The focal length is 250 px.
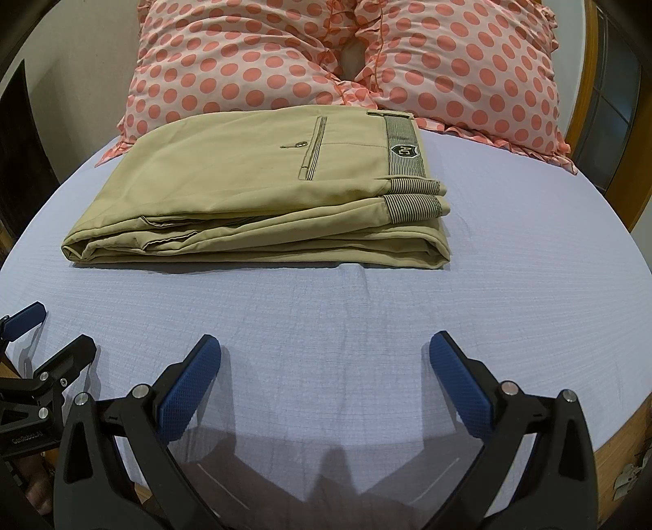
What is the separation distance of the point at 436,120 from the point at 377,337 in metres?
0.344

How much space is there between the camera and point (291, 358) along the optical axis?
0.347 ft

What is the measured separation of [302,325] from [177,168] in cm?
19.2

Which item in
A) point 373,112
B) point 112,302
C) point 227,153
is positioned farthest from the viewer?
point 373,112

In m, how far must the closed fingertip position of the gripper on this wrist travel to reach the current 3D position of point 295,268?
0.041

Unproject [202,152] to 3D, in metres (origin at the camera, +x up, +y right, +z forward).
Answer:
(0.112, -0.122, 0.210)

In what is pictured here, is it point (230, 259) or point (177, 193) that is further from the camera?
point (177, 193)

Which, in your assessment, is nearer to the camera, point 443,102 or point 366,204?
point 366,204

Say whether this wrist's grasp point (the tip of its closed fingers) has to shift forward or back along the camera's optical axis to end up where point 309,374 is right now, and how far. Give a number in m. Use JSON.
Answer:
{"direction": "back", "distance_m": 0.028}

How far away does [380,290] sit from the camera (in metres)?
0.130

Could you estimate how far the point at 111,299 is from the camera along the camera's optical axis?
12.2 cm

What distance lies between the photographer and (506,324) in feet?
0.368

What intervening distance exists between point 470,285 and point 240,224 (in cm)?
13.8

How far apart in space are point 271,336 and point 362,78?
434 mm

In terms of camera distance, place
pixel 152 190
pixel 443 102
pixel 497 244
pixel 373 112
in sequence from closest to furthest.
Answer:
pixel 497 244 < pixel 152 190 < pixel 373 112 < pixel 443 102

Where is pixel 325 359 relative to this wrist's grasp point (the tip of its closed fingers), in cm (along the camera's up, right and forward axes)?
(-0.5, -0.1, -2.3)

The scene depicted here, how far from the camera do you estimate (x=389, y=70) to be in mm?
285

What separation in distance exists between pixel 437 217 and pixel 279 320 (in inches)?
4.04

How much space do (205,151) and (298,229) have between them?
163 mm

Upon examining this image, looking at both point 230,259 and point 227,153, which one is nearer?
point 230,259

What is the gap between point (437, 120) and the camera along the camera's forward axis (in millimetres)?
302

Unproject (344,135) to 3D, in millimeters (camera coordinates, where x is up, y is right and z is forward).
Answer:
(122, 17, 214)

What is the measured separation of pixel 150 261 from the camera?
14.7 centimetres

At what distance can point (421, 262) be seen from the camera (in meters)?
0.140

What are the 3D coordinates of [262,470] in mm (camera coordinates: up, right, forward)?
(-83, -26, 74)

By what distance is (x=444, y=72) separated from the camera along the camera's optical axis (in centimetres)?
24.8

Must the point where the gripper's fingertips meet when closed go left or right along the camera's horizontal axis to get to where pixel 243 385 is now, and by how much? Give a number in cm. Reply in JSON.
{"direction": "left", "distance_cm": 3.7}
